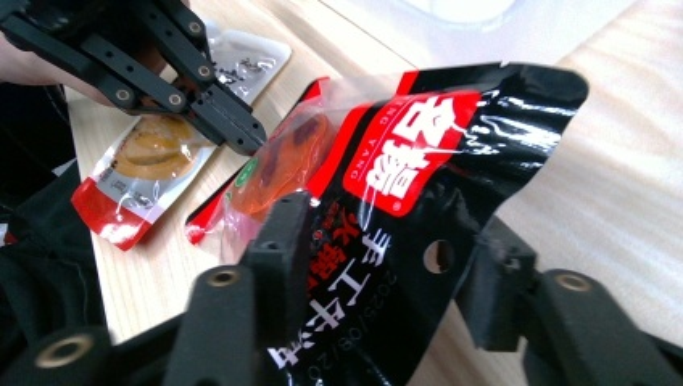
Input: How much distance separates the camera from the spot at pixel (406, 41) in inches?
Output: 7.8
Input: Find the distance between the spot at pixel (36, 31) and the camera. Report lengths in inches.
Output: 5.8
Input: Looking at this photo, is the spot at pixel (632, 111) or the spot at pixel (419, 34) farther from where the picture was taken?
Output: spot at pixel (419, 34)
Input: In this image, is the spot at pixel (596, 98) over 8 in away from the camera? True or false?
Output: false
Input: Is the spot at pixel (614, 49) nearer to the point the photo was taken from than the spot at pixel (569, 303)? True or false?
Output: false
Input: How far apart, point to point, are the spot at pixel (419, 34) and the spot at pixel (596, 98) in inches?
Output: 3.7
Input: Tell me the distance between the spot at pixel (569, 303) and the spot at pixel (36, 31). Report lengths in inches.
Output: 8.3
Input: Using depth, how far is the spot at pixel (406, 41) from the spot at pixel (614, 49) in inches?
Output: 3.8
